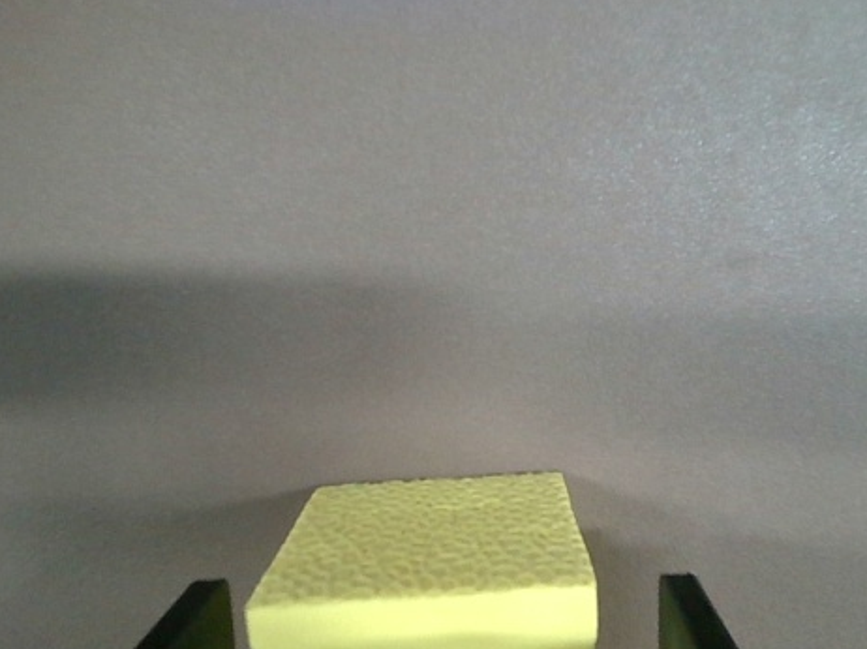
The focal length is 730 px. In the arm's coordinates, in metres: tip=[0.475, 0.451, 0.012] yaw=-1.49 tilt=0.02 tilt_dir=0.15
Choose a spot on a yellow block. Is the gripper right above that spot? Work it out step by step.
Yellow block: at (426, 619)
Where the gripper would land: (448, 586)
Offset right in the picture ≈ -0.001 m
Offset up in the picture ≈ 0.014 m (measured parallel to the ground, though from here the point appears below the landing spot)
Picture right, in the arm's axes = (cos(yaw), sin(yaw)) = (cos(-1.49), sin(-1.49)) = (0.081, -0.997)
Picture up, in the arm's axes = (-sin(yaw), cos(yaw)) = (0.997, 0.081)
Move = offset right · picture right + offset up · picture up = -0.001 · (0.081, -0.997) + 0.014 · (0.997, 0.081) = (0.014, 0.002) m
Goal = tip + move = (0.475, 0.451) + (0.014, 0.002) = (0.489, 0.453) m
Length of the move = √(0.014² + 0.002²) = 0.014 m
Lined up (within 0.02 m)? 0.014 < 0.02, so yes
